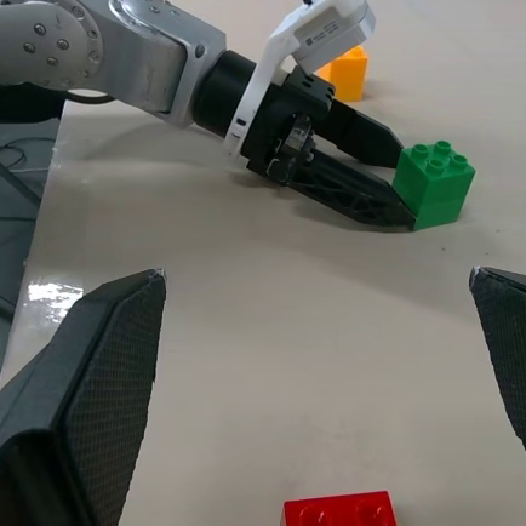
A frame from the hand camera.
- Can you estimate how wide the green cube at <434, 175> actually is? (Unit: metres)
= 0.04
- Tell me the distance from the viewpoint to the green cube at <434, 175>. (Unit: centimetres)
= 25
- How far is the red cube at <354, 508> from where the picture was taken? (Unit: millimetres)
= 132
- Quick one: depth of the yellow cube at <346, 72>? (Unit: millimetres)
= 361
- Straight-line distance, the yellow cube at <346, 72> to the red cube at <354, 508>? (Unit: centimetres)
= 30
